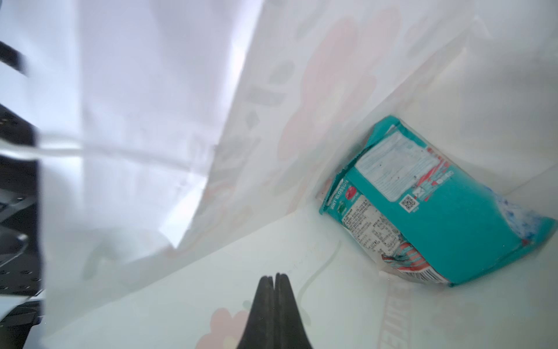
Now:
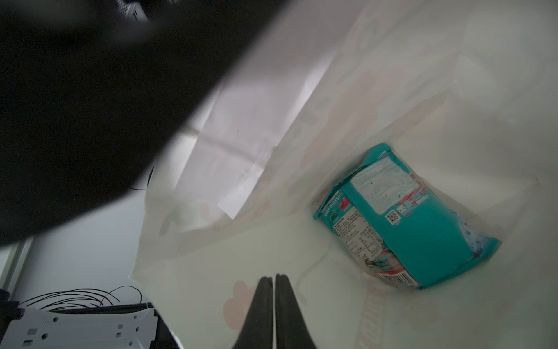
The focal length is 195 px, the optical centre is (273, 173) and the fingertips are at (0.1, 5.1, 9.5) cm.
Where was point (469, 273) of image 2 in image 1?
[517, 263]
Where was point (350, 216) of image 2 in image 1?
[359, 206]
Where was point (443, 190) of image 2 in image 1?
[475, 165]
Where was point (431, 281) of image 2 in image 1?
[465, 277]
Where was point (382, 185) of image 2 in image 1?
[393, 166]
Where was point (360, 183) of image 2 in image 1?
[366, 167]
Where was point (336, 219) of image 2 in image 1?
[344, 211]
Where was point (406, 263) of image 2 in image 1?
[429, 257]
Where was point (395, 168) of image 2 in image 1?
[407, 144]
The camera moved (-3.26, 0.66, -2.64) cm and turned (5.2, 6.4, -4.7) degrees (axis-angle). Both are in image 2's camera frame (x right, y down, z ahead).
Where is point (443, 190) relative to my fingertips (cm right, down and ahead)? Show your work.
Match in image 1: (475, 165)
Lens distortion: small
Without the rotation = (475, 165) rotated by (-5.2, -6.4, 4.7) degrees = (434, 197)
Shift in x = 434 - 443 = -9 px, too small to triangulate
Estimated depth ≈ 23.1 cm
Right of the camera ≈ 20.2 cm
Down from the camera ≈ 1.8 cm
From the fingertips = (right, down, depth) - fingertips = (20.2, 1.8, 23.1) - (0.1, 5.1, 9.5) = (20.1, -3.3, 13.6) cm
Between the fingers? no
